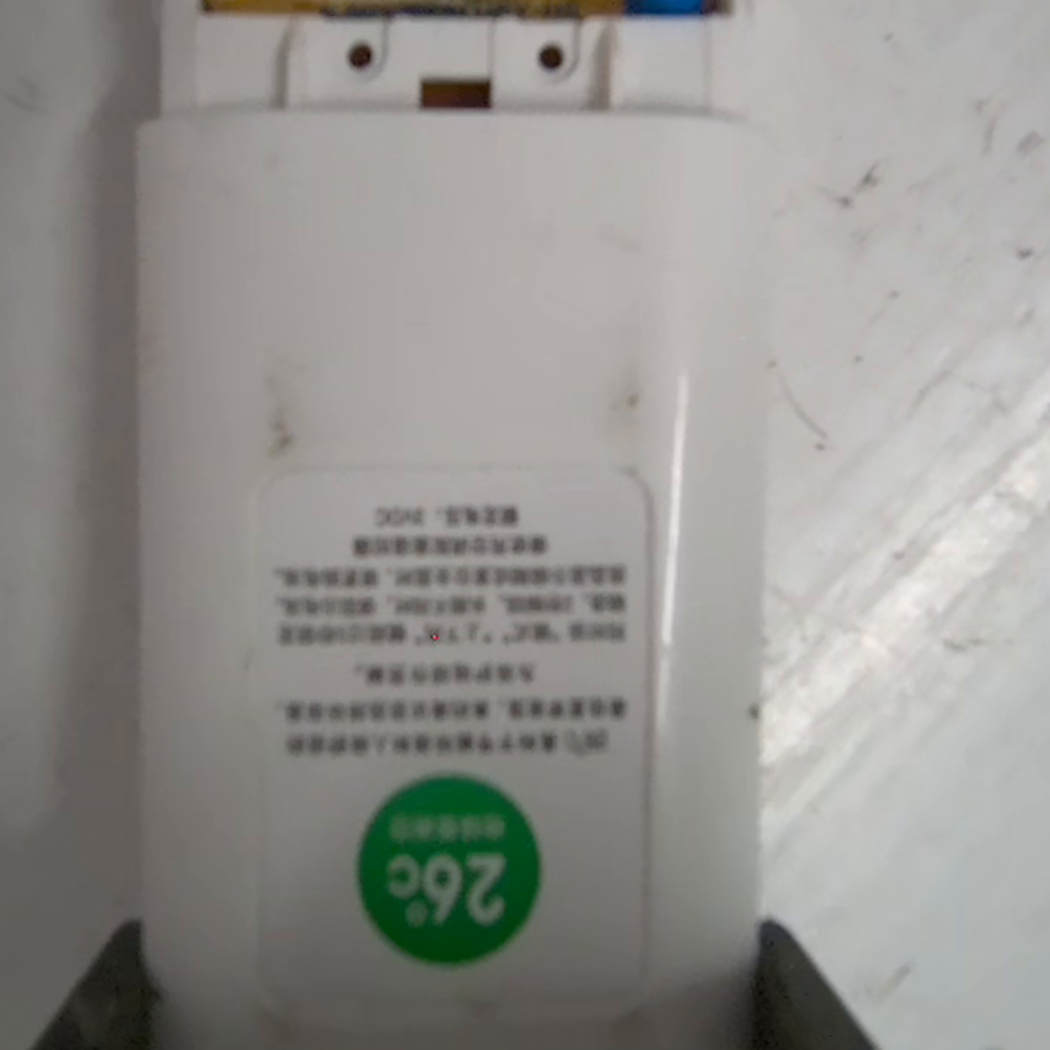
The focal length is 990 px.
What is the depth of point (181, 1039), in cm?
8.3
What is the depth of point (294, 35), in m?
0.083
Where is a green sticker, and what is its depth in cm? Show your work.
Location: (446, 868)
Edges: (449, 776), (449, 964)
Size in pixels = 964 - 776 = 188 px
Actual size ≈ 1.5 cm
Depth = focal length × actual size / size in pixels = 990 × 1.5 / 188 = 7.9 cm
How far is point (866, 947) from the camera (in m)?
0.104
